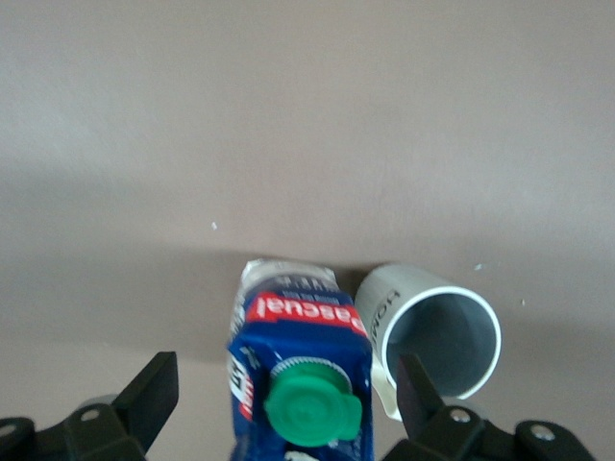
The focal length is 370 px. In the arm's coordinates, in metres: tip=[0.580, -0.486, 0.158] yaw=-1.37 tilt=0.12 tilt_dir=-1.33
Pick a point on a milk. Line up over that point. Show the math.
Milk: pixel (297, 331)
Where the gripper would land: (287, 375)
Offset right in the image ≈ 0.006 m
Offset up in the image ≈ 0.017 m
Image right, in the arm's axes = (cos(yaw), sin(yaw)) = (cos(-1.37), sin(-1.37)) = (0.199, -0.980)
Image up, in the arm's axes = (-sin(yaw), cos(yaw)) = (0.980, 0.199)
Move = offset right · image right + offset up · image up = 0.006 · (0.199, -0.980) + 0.017 · (0.980, 0.199) = (0.018, -0.002) m
New position = tip + move = (0.580, -0.486) + (0.018, -0.002) = (0.598, -0.488) m
Distance to move = √(0.018² + (-0.002)²) = 0.018 m
Already lined up (within 0.02 m)? 0.018 < 0.02, so yes
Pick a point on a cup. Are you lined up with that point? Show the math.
Cup: pixel (443, 331)
Where the gripper would land: (287, 375)
Offset right in the image ≈ 0.125 m
Offset up in the image ≈ -0.027 m (measured in the arm's xy plane; from this camera angle, the point appears above the landing spot)
Image right, in the arm's axes = (cos(yaw), sin(yaw)) = (cos(-1.37), sin(-1.37)) = (0.199, -0.980)
Image up, in the arm's axes = (-sin(yaw), cos(yaw)) = (0.980, 0.199)
Move = offset right · image right + offset up · image up = 0.125 · (0.199, -0.980) + (-0.027) · (0.980, 0.199) = (-0.002, -0.128) m
New position = tip + move = (0.580, -0.486) + (-0.002, -0.128) = (0.578, -0.614) m
Distance to move = √((-0.002)² + (-0.128)²) = 0.128 m
Lined up (within 0.02 m)? 0.128 ≥ 0.02, so no
